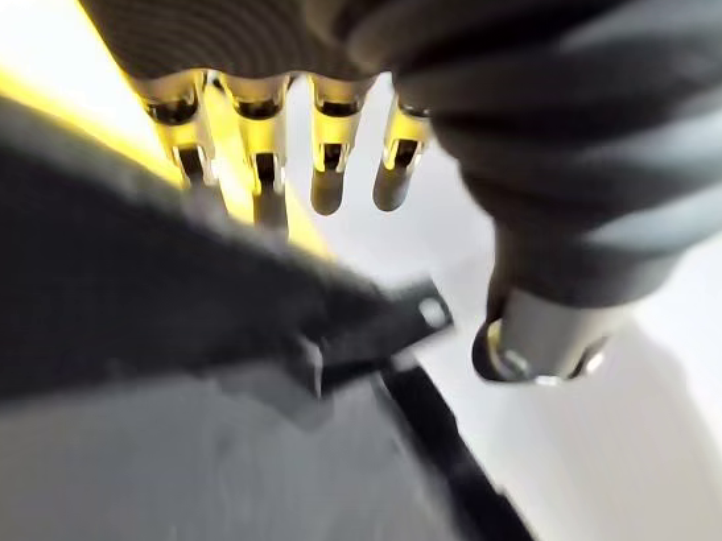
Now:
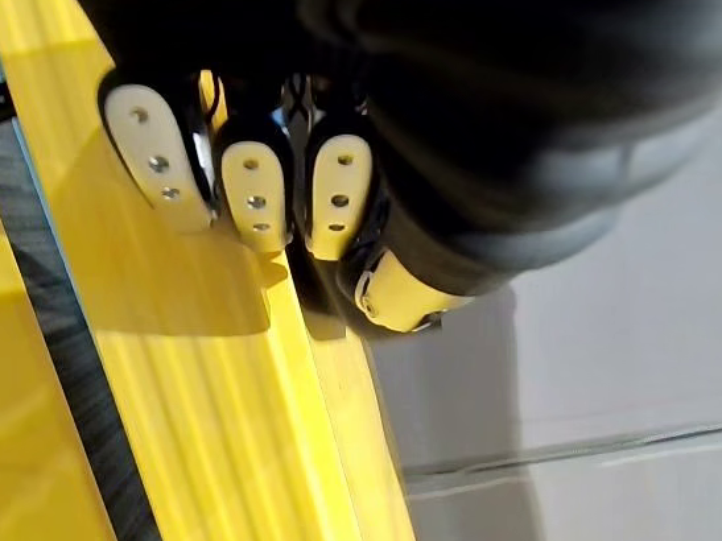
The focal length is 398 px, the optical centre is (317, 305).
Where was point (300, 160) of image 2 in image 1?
moved
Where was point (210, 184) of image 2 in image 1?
moved
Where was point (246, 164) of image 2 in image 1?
moved
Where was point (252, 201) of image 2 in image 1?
moved
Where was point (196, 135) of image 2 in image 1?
moved
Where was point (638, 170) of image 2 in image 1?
moved
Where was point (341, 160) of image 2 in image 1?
moved
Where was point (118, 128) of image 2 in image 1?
moved
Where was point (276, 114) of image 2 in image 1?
moved
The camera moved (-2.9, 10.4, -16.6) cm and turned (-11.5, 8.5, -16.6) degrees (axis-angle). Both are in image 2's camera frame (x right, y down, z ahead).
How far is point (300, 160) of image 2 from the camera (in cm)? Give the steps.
In image 1: it moved, so can't triangulate
Depth ≈ 9.3 cm
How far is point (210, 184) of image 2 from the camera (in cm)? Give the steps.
In image 1: it moved, so can't triangulate
Depth ≈ 9.5 cm
